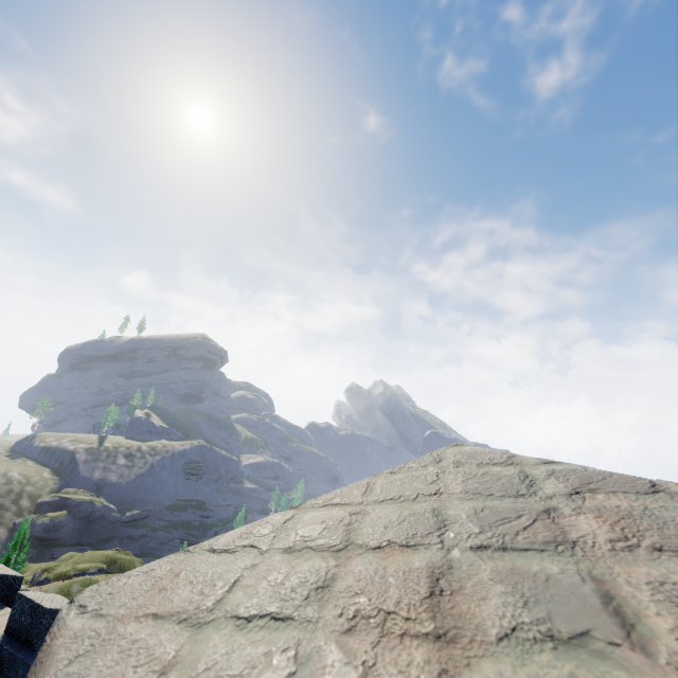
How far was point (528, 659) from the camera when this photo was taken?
451 mm

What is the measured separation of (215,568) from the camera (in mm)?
818

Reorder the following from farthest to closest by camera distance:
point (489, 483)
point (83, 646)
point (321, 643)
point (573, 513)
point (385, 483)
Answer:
point (385, 483) → point (489, 483) → point (573, 513) → point (83, 646) → point (321, 643)

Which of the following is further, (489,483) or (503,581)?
(489,483)

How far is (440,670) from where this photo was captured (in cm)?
46

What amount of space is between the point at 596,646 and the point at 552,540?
0.25 m

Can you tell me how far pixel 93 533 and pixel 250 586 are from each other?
4246 inches

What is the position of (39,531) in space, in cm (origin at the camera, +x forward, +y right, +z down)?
(6981, -6163, 3960)

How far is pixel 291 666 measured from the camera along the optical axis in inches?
20.0

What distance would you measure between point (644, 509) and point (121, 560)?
73596 millimetres

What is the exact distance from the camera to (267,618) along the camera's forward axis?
2.03ft

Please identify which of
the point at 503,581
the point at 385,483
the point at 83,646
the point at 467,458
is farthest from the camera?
the point at 467,458

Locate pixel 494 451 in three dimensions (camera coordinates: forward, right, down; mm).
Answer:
(1233, 565, 410)

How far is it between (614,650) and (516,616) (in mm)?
120

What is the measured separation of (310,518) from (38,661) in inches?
23.7

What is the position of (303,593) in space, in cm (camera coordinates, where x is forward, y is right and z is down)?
(67, -7, 50)

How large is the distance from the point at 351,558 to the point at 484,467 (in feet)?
1.89

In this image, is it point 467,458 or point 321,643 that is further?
point 467,458

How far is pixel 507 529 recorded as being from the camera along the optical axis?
75 centimetres

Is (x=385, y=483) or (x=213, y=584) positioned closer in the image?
(x=213, y=584)

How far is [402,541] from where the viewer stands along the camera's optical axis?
0.78m

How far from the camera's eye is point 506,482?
972 mm

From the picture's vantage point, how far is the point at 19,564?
3906cm
